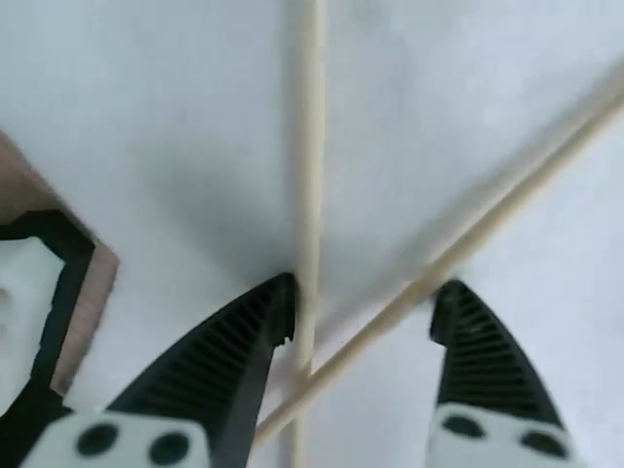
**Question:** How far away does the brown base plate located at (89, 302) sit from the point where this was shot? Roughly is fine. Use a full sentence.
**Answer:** Measured from the camera, the brown base plate located at (89, 302) is 6in away.

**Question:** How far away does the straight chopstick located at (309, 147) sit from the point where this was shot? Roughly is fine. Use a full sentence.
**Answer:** Measured from the camera, the straight chopstick located at (309, 147) is 5in away.

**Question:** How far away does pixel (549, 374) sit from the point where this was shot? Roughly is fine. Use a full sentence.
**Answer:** Measured from the camera, pixel (549, 374) is 6in away.

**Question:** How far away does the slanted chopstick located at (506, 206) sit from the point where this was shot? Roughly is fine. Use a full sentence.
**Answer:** Measured from the camera, the slanted chopstick located at (506, 206) is 5in away.

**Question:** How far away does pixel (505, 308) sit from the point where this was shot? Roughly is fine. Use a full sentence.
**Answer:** Measured from the camera, pixel (505, 308) is 5in away.

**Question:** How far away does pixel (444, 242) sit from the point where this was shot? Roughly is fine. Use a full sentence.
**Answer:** Measured from the camera, pixel (444, 242) is 5in away.

